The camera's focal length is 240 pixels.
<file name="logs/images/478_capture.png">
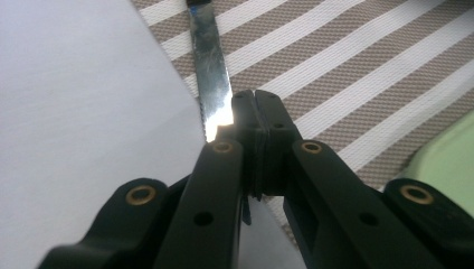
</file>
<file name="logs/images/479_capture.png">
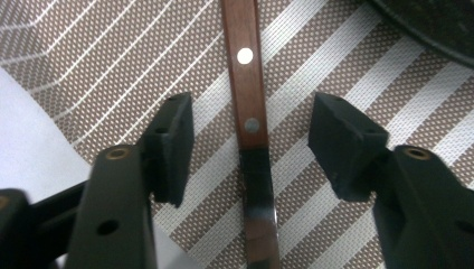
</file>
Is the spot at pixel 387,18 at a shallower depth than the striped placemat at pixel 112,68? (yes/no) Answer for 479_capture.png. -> Yes
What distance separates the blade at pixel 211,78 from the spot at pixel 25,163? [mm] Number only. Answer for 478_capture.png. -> 88
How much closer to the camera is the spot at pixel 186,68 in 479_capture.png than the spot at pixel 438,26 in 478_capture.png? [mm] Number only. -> 20
